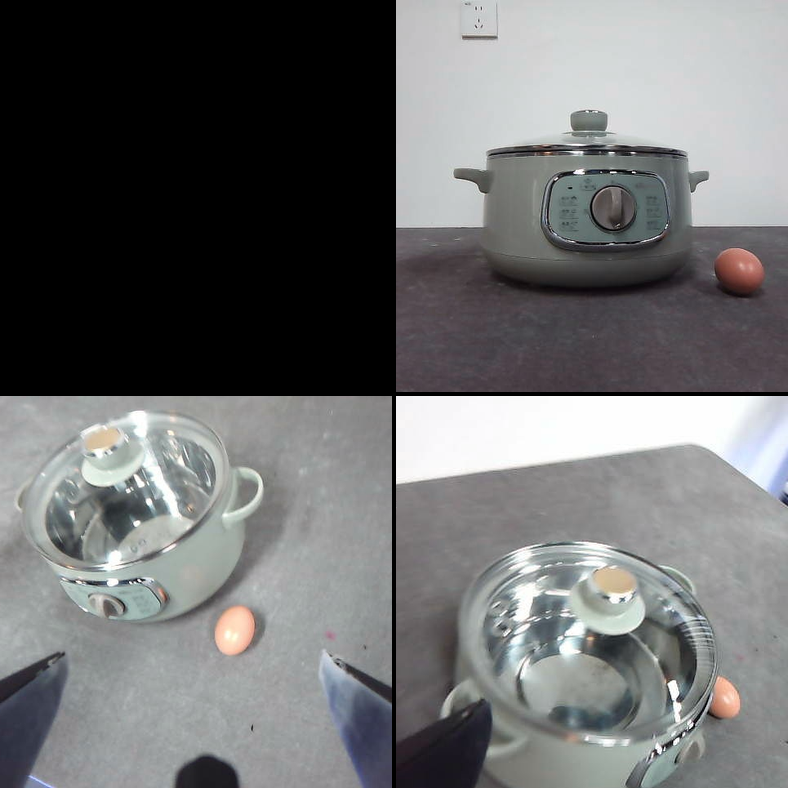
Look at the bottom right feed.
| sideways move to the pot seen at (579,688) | Left: 0.07 m. |
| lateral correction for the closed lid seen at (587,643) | Left. |
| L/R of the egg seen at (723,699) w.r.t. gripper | Right. |
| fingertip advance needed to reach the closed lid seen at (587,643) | 0.37 m. |
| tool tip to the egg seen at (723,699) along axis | 0.36 m. |
